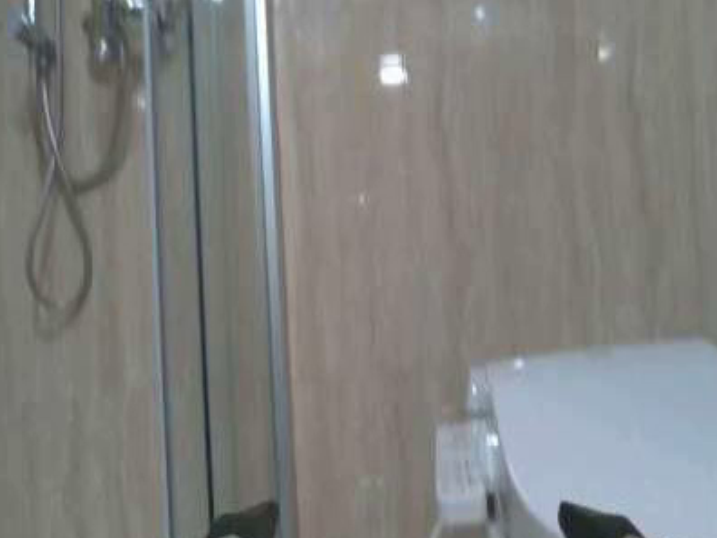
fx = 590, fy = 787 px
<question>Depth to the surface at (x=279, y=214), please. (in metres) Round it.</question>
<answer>approximately 1.25 metres</answer>
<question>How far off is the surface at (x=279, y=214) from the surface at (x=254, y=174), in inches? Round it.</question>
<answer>approximately 3 inches</answer>
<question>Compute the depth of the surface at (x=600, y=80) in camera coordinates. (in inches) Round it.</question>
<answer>approximately 47 inches</answer>
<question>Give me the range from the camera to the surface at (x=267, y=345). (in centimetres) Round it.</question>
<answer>approximately 123 centimetres</answer>
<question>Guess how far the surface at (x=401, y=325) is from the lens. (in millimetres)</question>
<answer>approximately 1212 millimetres</answer>
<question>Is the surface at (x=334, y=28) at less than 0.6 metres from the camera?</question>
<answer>no</answer>
